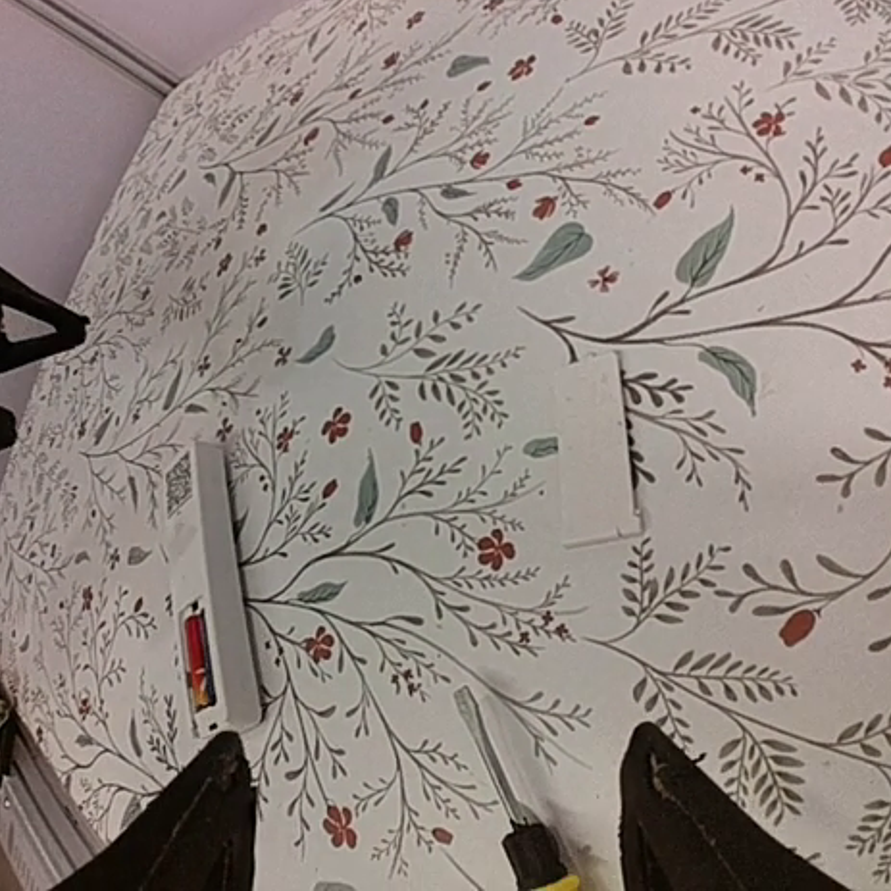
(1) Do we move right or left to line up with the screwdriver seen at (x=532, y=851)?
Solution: right
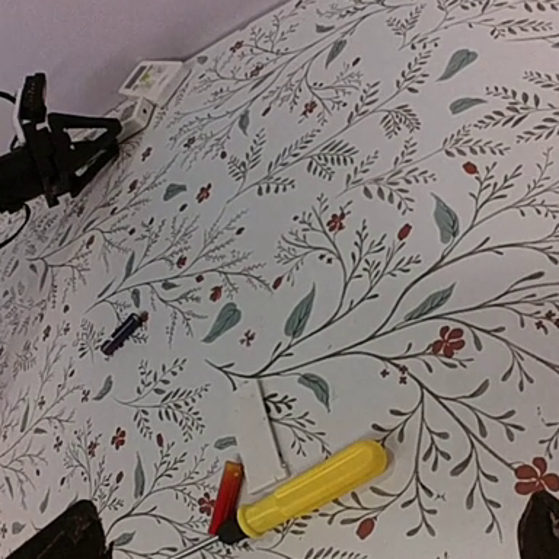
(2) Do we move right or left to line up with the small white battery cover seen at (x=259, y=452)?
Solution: left
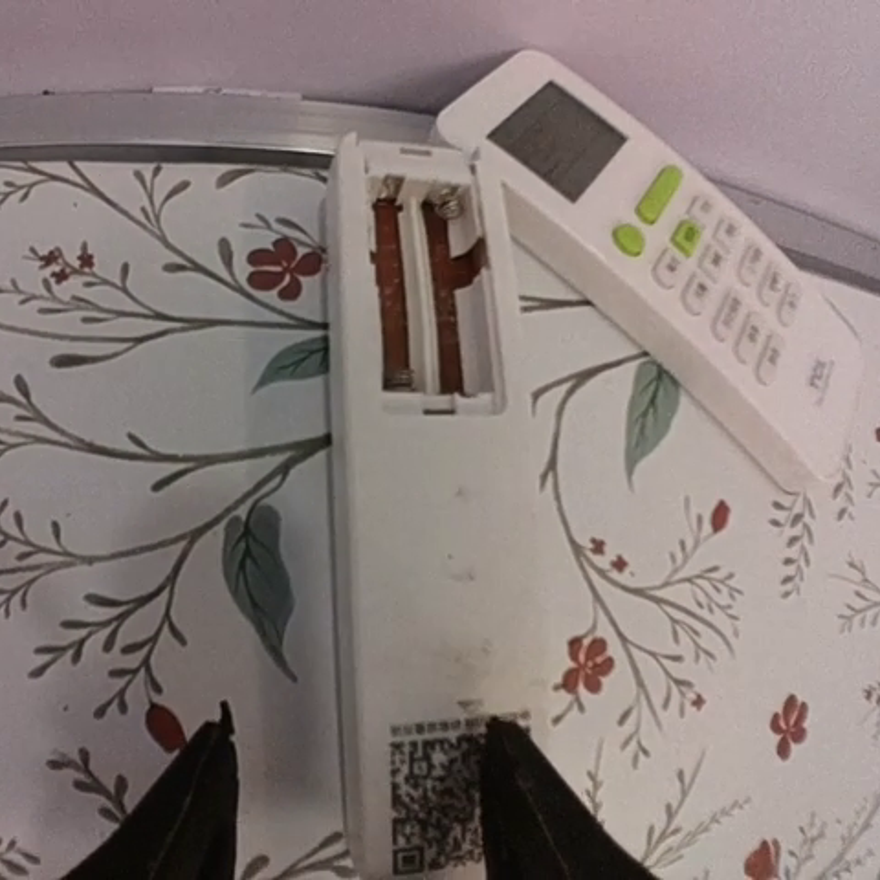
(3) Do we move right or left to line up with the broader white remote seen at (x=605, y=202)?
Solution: right
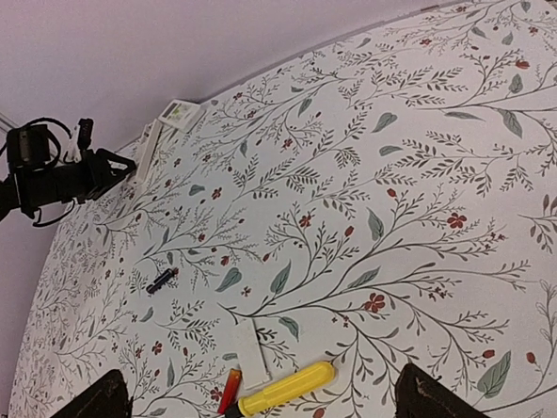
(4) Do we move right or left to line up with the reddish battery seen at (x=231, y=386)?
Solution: left
